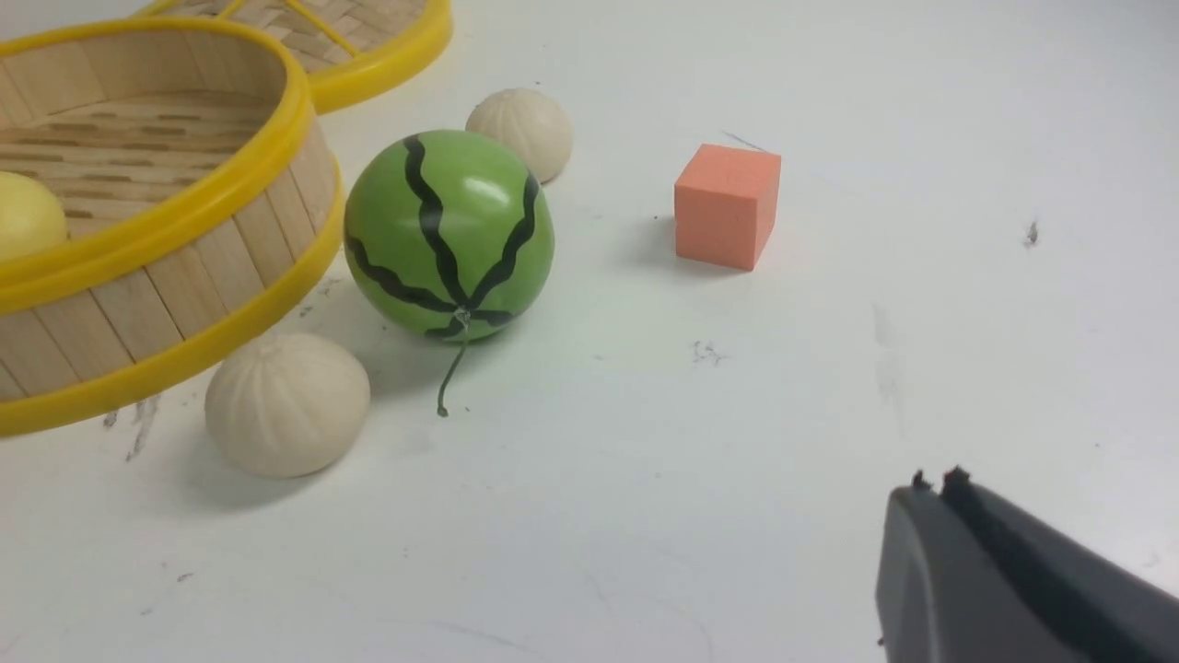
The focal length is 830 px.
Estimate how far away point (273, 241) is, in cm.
32.5
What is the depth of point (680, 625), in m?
0.227
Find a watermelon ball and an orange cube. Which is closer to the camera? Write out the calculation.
Watermelon ball: at (448, 222), depth ≈ 27.1 cm
Orange cube: at (726, 185), depth ≈ 32.4 cm
Comparison: 27.1 < 32.4
Answer: watermelon ball
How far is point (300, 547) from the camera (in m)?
0.257
